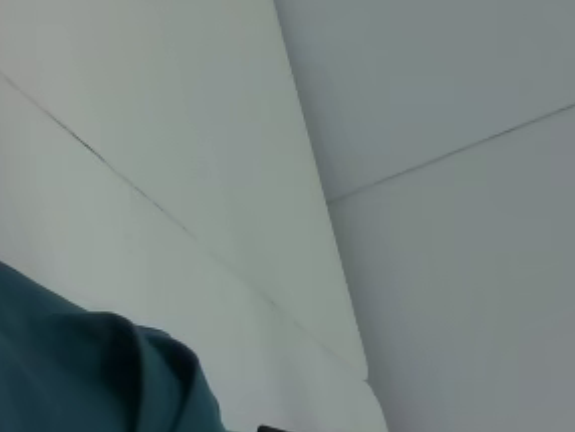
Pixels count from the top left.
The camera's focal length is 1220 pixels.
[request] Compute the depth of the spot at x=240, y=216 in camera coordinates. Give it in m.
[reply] I'd say 0.807 metres.
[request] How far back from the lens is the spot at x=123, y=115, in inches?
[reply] Maybe 26.3 inches.
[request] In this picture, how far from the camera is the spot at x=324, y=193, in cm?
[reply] Around 109.0 centimetres.
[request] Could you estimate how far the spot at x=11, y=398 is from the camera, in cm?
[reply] I'd estimate 39.5 centimetres.
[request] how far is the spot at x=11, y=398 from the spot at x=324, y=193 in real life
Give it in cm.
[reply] Somewhere around 71.0 centimetres.
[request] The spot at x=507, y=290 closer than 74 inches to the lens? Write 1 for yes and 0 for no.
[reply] 1
